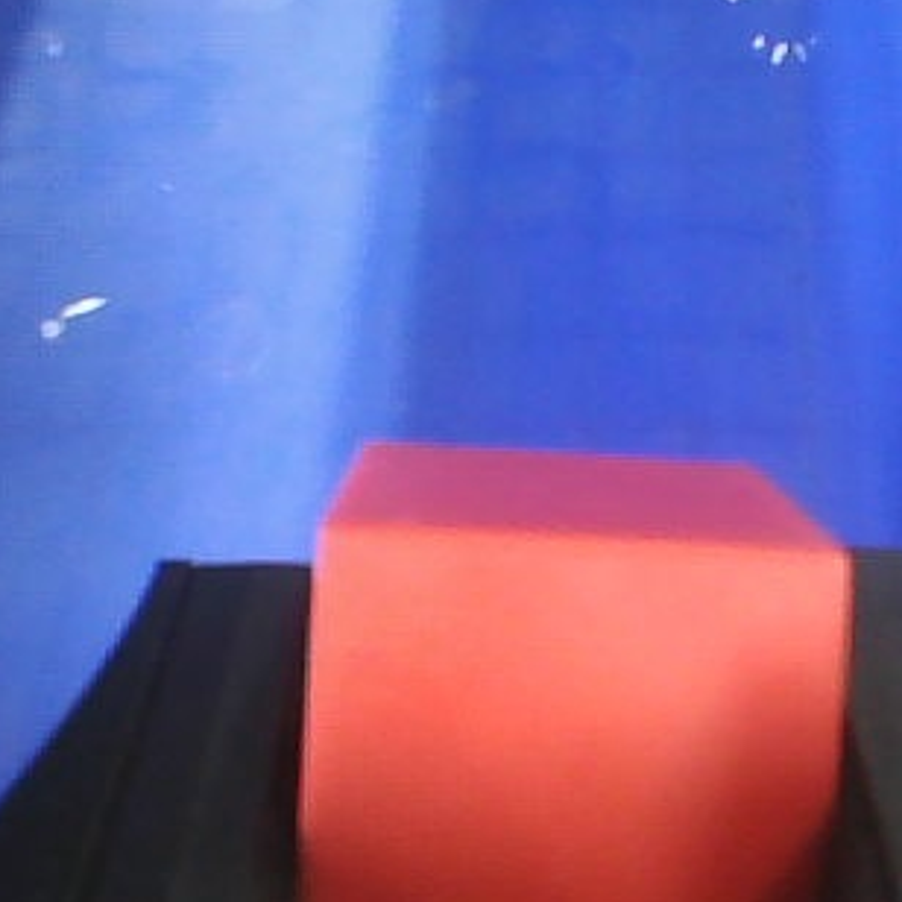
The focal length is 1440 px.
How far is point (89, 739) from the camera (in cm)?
8.8
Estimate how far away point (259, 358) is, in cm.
38.6
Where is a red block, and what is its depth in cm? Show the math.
Location: (581, 660)
Edges: (308, 726), (837, 755)
Size in the image = √((837 - 308)² + (755 - 726)²) = 530 px
Physical size ≈ 3.4 cm
Depth = focal length · physical size / size in the image = 1440 · 3.4 / 530 = 9.2 cm
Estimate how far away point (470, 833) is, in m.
0.091
